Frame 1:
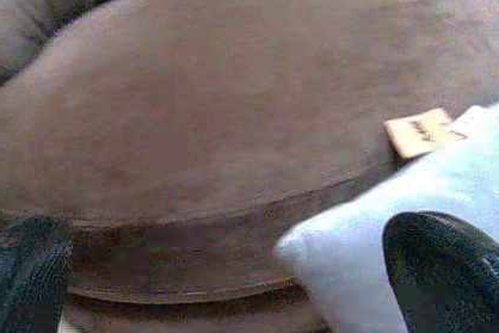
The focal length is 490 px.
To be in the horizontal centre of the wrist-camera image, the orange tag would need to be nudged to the left.
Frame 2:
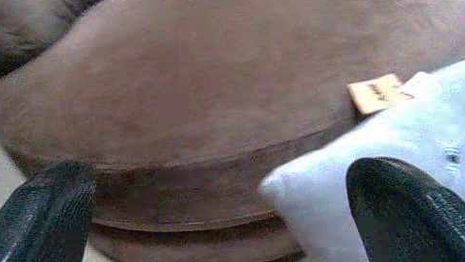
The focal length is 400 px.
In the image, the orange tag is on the right.
